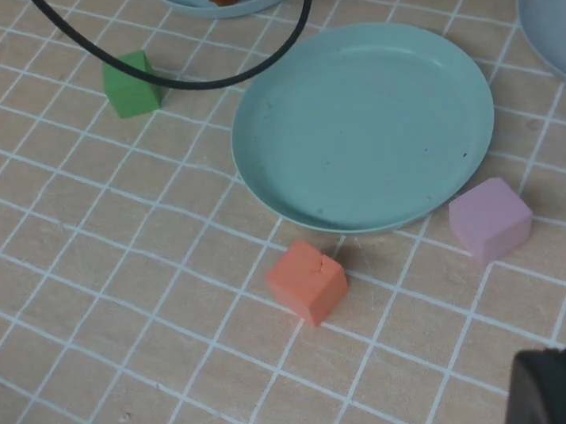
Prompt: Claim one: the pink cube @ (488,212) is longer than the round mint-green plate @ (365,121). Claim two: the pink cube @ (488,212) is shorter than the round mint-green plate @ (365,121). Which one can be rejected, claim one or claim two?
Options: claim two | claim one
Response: claim one

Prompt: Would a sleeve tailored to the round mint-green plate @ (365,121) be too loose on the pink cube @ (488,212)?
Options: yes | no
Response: yes

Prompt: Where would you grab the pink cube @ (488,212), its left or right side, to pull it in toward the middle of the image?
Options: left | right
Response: left

